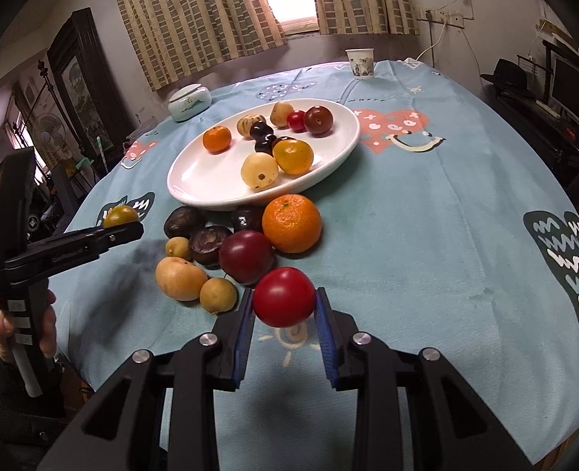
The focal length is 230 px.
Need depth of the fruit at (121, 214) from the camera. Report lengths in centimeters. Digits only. 18.7
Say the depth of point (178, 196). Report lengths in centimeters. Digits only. 22.9
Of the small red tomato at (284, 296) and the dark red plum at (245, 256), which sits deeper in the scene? dark red plum
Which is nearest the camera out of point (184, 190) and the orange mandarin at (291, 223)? orange mandarin at (291, 223)
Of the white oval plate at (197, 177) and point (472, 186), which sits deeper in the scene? white oval plate at (197, 177)
